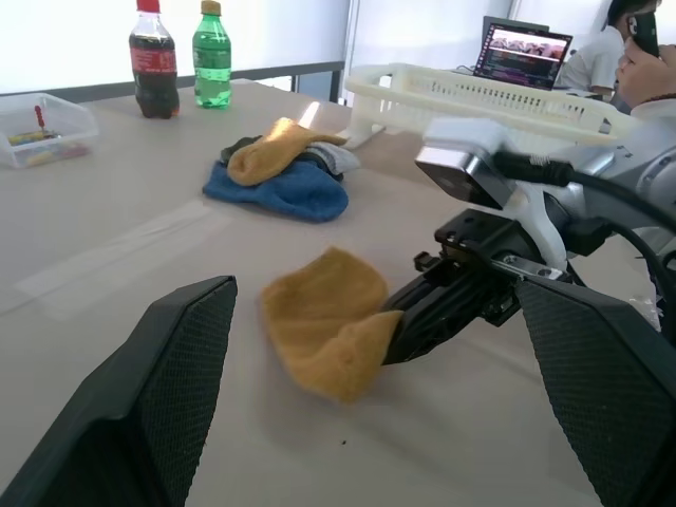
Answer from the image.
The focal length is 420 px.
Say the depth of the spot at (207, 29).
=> about 64 centimeters
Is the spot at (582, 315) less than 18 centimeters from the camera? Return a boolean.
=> true
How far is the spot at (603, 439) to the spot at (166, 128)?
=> about 65 centimeters
